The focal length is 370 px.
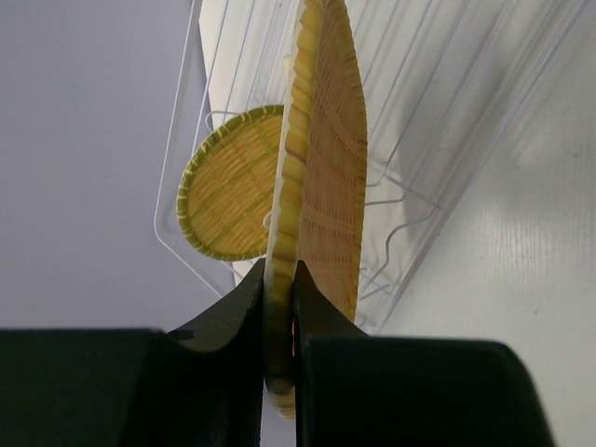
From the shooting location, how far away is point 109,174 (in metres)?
0.431

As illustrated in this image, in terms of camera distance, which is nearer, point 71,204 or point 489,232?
point 489,232

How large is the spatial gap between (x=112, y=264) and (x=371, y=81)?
0.360 metres

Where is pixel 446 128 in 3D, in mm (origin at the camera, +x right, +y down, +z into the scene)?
(139, -90, 335)

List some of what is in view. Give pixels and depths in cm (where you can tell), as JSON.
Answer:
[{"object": "clear wire dish rack", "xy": [447, 121]}, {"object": "small yellow woven plate", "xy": [233, 186], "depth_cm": 34.8}, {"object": "orange woven plate", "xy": [321, 168]}]

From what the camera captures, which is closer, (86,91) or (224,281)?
(86,91)

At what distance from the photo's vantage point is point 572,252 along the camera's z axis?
0.298 m

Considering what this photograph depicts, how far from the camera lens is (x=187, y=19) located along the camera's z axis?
0.497 meters

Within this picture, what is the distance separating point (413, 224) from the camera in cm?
37.1

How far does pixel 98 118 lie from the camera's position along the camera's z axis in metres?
0.420

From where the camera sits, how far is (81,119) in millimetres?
406

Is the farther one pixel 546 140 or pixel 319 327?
pixel 546 140

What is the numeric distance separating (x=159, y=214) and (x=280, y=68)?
24.3 centimetres

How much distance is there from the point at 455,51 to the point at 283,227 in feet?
0.955

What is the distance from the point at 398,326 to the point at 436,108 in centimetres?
23.1

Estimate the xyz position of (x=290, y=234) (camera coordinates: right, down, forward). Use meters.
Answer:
(-0.002, 0.003, 0.119)

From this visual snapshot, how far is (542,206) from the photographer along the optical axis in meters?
0.304

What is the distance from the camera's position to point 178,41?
50.5 cm
